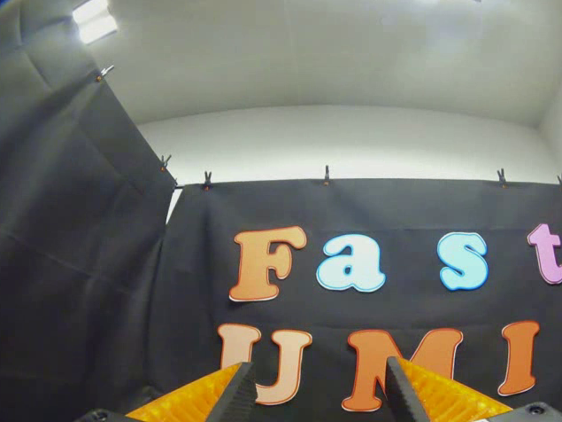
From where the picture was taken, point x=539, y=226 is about 28.7 in away.
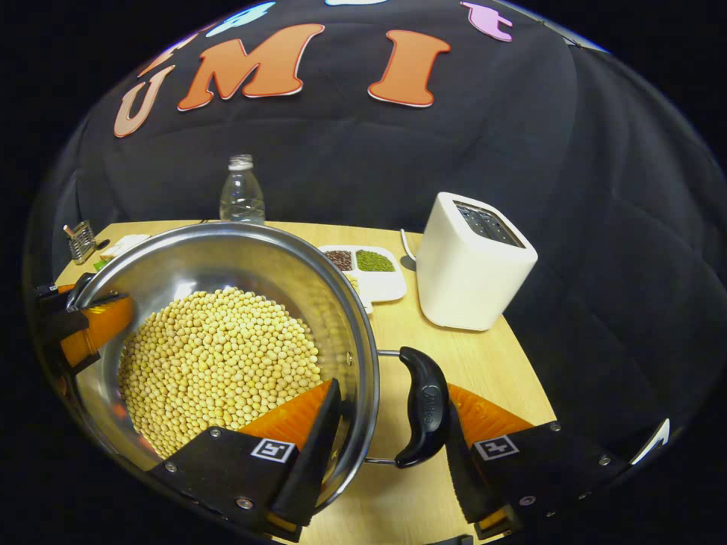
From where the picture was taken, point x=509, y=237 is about 12.4 in away.
